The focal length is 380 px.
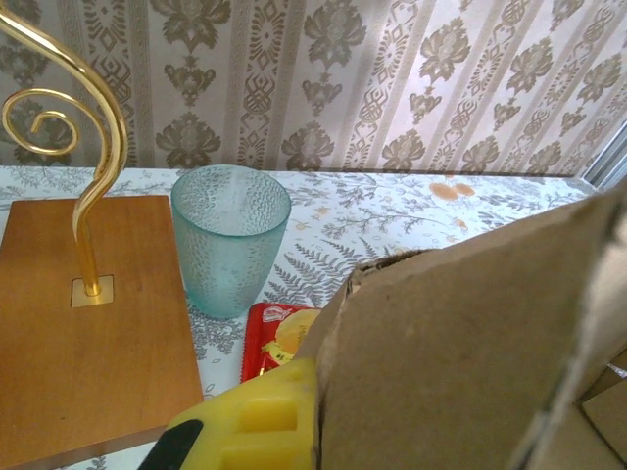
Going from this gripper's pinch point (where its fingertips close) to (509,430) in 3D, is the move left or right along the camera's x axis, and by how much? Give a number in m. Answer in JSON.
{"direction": "right", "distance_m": 0.019}

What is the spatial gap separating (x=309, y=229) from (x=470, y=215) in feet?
0.75

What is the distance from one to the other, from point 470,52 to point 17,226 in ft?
1.62

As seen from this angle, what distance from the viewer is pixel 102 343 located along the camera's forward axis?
0.778 feet

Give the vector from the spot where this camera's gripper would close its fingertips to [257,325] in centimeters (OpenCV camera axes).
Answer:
(-4.6, 3.2, 18.7)

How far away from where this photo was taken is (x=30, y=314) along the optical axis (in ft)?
0.79

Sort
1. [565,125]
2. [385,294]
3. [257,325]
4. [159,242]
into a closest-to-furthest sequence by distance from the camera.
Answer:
[385,294] < [257,325] < [159,242] < [565,125]

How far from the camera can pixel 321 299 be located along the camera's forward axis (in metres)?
0.33

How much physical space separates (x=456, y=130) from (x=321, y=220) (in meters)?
0.26

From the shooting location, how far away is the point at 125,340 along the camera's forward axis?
9.54 inches

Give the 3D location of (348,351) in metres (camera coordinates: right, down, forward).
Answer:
(0.006, 0.021, 0.068)

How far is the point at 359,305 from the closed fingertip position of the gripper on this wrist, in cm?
3.3

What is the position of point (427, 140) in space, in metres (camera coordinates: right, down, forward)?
(0.153, -0.132, 0.527)

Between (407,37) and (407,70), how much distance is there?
0.04 meters

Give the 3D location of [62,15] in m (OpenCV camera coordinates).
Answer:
(-0.212, -0.184, 0.315)

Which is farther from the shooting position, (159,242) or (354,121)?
(354,121)

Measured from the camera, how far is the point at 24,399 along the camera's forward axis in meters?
0.20

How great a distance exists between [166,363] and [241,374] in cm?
4.7

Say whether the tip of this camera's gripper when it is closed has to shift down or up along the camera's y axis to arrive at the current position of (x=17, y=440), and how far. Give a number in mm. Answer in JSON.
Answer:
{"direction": "down", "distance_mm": 69}

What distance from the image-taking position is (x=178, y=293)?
0.28 metres

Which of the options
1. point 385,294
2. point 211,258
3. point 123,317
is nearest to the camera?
point 385,294

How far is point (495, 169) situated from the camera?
613mm

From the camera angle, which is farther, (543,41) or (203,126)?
(543,41)

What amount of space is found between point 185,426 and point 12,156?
0.44 meters

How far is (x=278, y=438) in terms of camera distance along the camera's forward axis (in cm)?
5.9

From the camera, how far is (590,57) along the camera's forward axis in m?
0.52

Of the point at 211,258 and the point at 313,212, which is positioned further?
the point at 313,212
